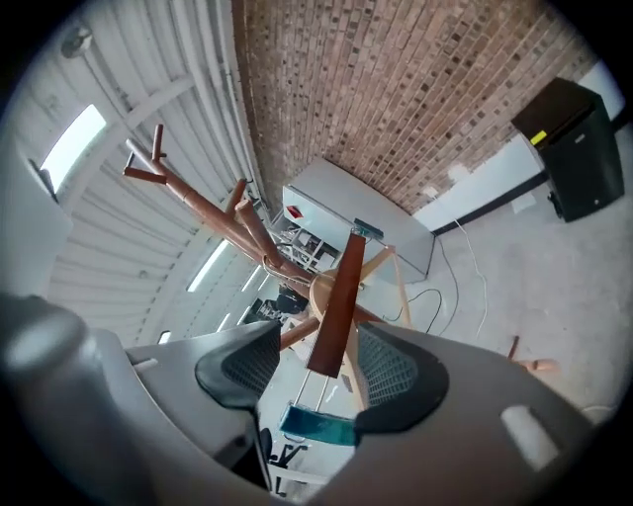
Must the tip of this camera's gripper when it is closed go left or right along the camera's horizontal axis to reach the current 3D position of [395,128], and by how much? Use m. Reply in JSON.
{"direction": "right", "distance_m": 0.556}

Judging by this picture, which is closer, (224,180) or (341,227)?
(341,227)

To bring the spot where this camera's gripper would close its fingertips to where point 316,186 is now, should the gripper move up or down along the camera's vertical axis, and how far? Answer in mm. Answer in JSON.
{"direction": "up", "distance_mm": 598}

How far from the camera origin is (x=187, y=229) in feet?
6.23

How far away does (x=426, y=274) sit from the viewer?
1179 mm

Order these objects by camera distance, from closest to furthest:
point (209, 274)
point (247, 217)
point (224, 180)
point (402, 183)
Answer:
1. point (247, 217)
2. point (402, 183)
3. point (224, 180)
4. point (209, 274)

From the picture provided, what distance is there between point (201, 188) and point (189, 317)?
3.37 metres

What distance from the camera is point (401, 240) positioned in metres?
1.21

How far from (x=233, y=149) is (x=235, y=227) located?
201.1 cm

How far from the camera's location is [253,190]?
7.691 feet

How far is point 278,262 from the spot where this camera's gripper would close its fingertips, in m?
0.10

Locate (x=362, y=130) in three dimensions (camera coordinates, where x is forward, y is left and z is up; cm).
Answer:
(95.3, -35.4, 93.1)

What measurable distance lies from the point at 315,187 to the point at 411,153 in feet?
2.66

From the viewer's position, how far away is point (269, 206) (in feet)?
10.83

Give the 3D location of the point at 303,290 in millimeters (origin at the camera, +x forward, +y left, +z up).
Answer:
(195, 18, -53)

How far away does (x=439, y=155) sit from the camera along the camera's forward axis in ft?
2.52

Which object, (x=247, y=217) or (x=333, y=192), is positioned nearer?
(x=247, y=217)

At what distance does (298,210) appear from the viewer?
1.33 metres

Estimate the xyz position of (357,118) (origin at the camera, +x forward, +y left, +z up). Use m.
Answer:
(0.879, -0.303, 0.990)

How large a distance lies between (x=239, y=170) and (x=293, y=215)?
1.24m

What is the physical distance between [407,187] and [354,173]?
0.53 meters

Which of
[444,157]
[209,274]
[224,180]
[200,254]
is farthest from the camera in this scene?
[209,274]

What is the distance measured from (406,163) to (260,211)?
2980 mm

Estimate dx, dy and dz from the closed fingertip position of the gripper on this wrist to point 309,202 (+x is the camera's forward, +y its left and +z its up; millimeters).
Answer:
(1041, 55, 437)

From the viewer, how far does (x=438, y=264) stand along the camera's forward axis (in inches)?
43.63

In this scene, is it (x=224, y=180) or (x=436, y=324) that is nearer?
(x=436, y=324)

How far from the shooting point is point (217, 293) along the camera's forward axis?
3.89 meters
